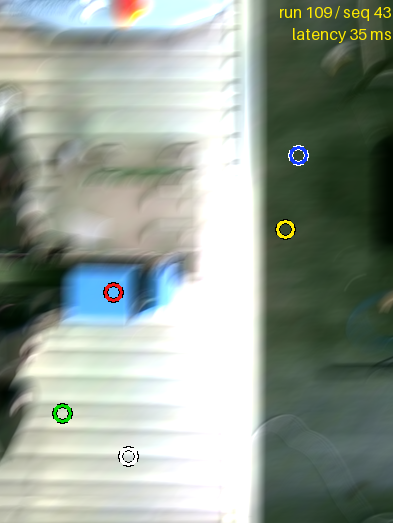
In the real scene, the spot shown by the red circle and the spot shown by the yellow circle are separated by 125.4 cm, point to point.
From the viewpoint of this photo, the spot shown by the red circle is 12.0 cm away.
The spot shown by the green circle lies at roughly 47.8 cm from the camera.
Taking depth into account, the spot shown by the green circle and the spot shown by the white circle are 11.7 cm apart.
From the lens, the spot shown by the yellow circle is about 129.9 cm away.
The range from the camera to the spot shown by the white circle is 47.6 cm.
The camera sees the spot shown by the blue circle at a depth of 129.8 cm.
